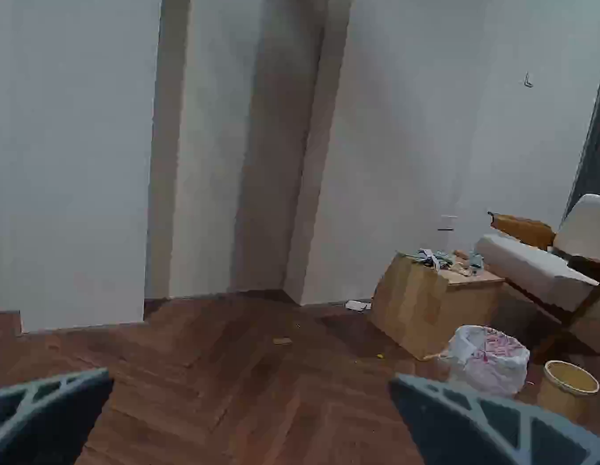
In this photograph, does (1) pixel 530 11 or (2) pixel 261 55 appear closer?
(2) pixel 261 55

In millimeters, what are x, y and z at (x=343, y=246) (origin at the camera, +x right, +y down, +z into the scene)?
(229, 71, 2223)

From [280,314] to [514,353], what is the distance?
3.305 feet

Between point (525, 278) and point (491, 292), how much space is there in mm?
312

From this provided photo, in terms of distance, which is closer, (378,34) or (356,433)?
(356,433)

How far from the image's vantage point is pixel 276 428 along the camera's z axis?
1.303 metres

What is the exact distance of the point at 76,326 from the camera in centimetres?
162.0

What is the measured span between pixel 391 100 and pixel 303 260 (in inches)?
34.58

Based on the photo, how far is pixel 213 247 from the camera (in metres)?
2.053

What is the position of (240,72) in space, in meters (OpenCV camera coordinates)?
(-0.249, -0.699, 1.862)

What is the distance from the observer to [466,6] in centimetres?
215.1

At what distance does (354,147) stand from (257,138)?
455 millimetres

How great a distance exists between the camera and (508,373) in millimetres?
1465

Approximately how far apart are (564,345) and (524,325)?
9.35 inches

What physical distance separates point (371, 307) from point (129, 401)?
123.2 centimetres

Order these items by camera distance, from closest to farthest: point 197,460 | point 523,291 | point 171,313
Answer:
point 197,460 < point 171,313 < point 523,291

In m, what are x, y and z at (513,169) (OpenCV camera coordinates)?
(1.537, -0.456, 3.134)

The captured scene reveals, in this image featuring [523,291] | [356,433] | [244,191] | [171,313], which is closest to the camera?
[356,433]

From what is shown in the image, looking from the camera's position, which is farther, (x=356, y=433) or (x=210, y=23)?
(x=210, y=23)

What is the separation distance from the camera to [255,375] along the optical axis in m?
1.548

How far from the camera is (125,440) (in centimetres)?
112.8

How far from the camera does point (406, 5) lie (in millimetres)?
1967

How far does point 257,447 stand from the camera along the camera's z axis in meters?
1.210
